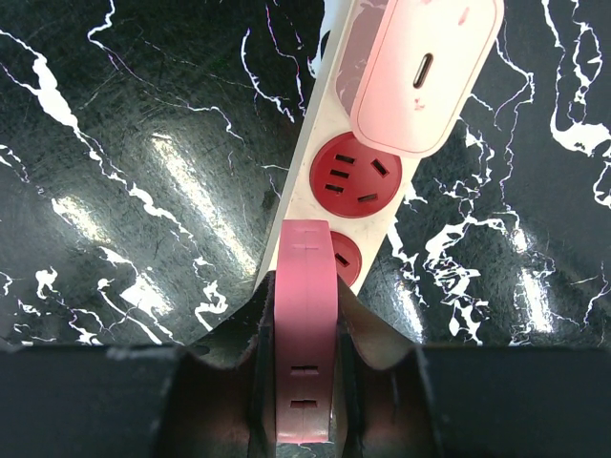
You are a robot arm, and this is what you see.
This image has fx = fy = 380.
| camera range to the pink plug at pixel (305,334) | 10.3 cm |
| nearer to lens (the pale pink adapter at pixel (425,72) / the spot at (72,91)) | the pale pink adapter at pixel (425,72) |
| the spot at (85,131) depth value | 16.2 cm |
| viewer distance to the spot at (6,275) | 19.7 cm |
